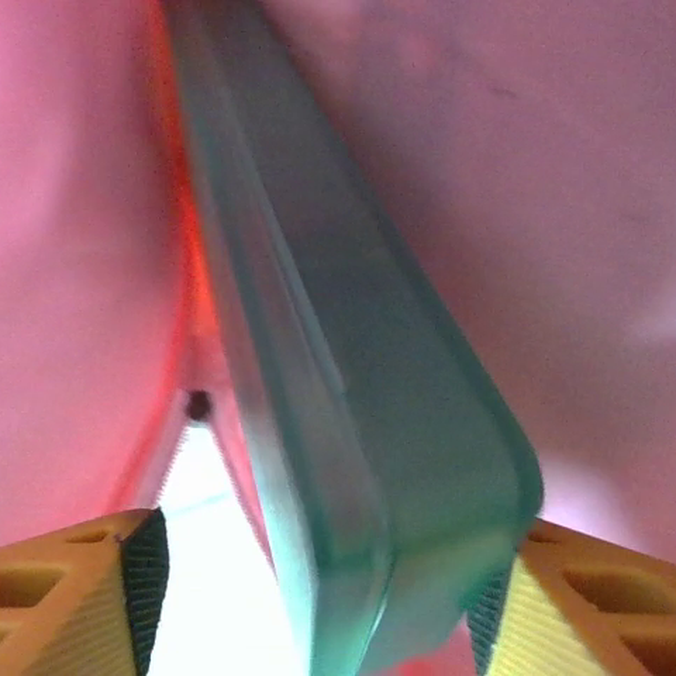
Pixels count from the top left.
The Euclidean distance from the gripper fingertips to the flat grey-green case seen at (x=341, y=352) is 3.7 cm.
